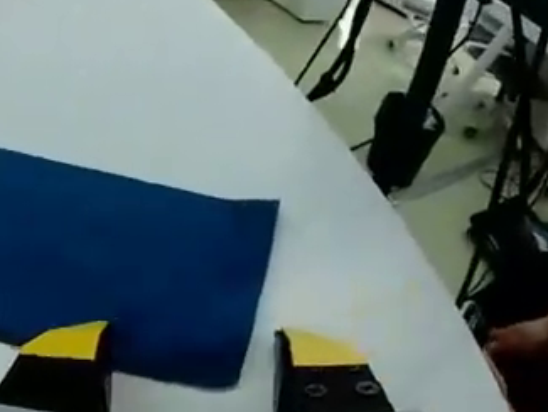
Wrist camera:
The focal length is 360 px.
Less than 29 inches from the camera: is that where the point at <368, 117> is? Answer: no
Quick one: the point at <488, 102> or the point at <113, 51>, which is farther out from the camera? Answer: the point at <488, 102>
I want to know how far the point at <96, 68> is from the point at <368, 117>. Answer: 67 inches
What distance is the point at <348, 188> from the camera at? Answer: 7 inches
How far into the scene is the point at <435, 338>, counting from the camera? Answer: 5 inches
